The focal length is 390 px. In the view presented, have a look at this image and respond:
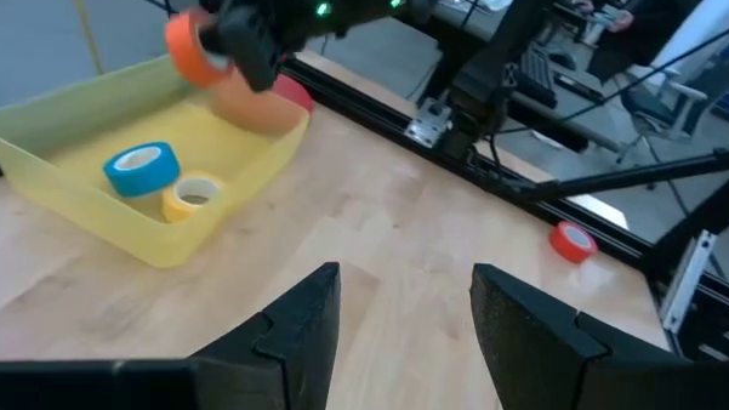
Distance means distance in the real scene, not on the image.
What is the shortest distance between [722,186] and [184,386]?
0.701m

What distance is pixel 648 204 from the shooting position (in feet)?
8.954

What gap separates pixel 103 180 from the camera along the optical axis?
1.266ft

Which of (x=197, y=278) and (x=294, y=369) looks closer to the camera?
(x=294, y=369)

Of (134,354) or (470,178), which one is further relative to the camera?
(470,178)

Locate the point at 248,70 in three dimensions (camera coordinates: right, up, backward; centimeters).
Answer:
(-8.7, 10.0, -29.4)

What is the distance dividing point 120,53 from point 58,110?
2179 millimetres

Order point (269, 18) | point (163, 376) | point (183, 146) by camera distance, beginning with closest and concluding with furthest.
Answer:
point (163, 376) → point (269, 18) → point (183, 146)

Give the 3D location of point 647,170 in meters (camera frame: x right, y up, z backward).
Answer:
(0.394, 0.048, -0.540)

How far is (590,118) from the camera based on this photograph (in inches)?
35.02

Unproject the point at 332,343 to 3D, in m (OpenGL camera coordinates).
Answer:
(-0.007, -0.032, -0.092)

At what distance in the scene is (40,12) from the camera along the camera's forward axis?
85.06 inches

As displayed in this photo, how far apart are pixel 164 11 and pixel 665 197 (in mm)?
3896

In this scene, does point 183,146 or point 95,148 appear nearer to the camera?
point 95,148

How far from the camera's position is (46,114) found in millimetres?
358

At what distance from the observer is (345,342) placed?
1.142 feet

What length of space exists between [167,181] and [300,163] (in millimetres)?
179

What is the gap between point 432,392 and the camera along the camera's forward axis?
34.1 centimetres

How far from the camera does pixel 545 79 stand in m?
0.890

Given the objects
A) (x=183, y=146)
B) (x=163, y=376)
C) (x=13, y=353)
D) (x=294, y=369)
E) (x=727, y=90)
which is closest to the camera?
(x=163, y=376)

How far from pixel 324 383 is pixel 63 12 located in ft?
9.823

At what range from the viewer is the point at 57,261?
31.2 centimetres

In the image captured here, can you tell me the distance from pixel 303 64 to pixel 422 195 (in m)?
0.333
